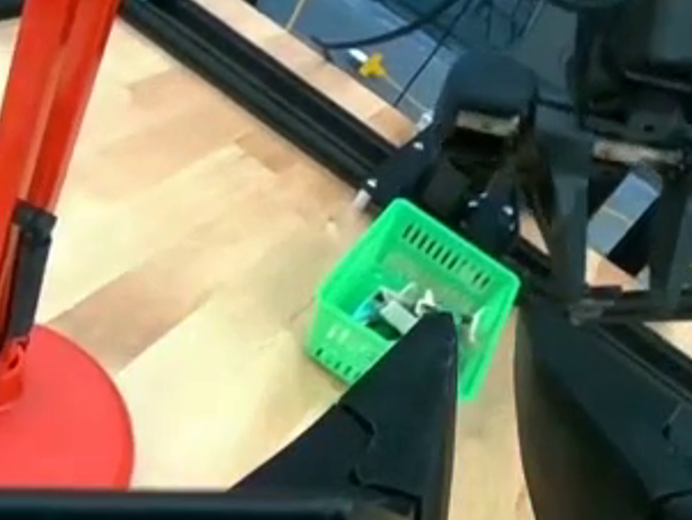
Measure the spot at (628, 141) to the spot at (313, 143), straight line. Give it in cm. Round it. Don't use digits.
Thirty-eight centimetres
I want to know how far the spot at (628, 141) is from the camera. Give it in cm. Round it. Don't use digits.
Thirty-four centimetres
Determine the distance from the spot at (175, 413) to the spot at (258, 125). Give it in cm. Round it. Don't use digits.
Thirty-two centimetres
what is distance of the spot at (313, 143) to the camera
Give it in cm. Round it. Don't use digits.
Sixty-eight centimetres
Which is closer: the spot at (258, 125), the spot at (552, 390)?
The spot at (552, 390)
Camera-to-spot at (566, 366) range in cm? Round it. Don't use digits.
Eight centimetres
